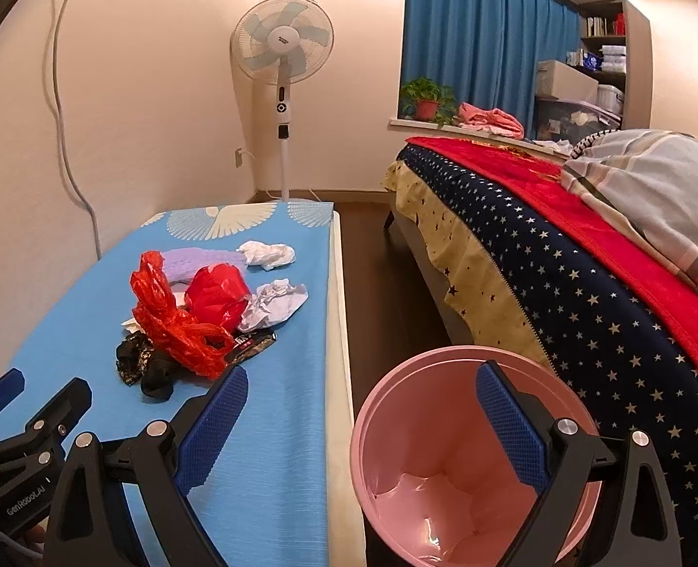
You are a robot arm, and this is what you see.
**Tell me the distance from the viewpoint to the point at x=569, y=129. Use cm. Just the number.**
153.7

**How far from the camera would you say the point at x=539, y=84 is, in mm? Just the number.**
1636

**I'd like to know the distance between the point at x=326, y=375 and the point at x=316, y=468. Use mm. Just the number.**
93

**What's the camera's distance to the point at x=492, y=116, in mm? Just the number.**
1441

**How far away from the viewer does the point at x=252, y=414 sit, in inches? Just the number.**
9.0

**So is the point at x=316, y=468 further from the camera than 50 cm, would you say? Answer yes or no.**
no

